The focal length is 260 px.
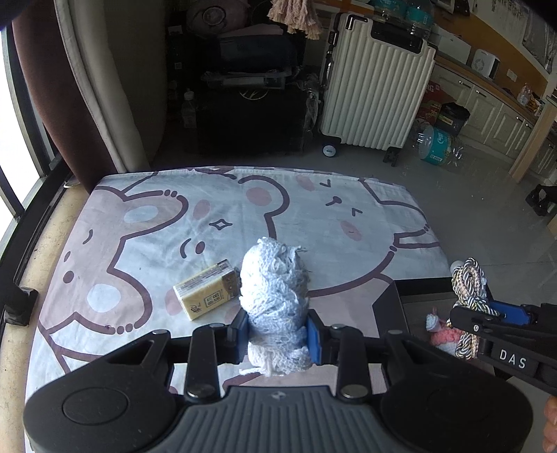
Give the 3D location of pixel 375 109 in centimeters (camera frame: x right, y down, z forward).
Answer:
(33.9, -50.6, 76.2)

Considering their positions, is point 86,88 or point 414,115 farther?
point 414,115

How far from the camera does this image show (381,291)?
1.228 ft

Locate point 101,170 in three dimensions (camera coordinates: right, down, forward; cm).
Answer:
(-39.2, -18.7, 45.8)

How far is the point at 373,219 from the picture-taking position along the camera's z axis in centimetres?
47.1

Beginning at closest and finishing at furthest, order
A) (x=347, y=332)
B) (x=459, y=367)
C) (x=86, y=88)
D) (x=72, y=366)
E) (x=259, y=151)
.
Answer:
(x=459, y=367) → (x=347, y=332) → (x=72, y=366) → (x=86, y=88) → (x=259, y=151)

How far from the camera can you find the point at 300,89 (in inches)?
28.96

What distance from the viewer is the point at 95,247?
0.368m

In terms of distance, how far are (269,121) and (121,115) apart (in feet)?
1.573

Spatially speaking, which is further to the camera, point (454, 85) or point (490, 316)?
point (454, 85)

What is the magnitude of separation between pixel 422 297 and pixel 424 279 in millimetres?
54

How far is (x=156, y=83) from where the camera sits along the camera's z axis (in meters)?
0.583

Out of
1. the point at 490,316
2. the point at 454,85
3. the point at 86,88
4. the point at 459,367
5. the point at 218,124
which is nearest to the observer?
the point at 459,367

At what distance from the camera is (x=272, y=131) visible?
766 mm

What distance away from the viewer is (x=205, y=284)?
0.958ft

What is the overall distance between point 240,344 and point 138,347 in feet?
0.148

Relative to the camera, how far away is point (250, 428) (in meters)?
0.048

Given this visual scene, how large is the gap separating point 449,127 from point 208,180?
129.8 centimetres

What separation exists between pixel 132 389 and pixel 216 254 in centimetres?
33.3

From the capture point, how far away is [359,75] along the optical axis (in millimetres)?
662

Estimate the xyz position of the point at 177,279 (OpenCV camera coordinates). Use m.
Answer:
(-0.143, 0.034, 0.349)

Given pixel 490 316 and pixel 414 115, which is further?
pixel 414 115

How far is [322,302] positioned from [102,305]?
0.319 m
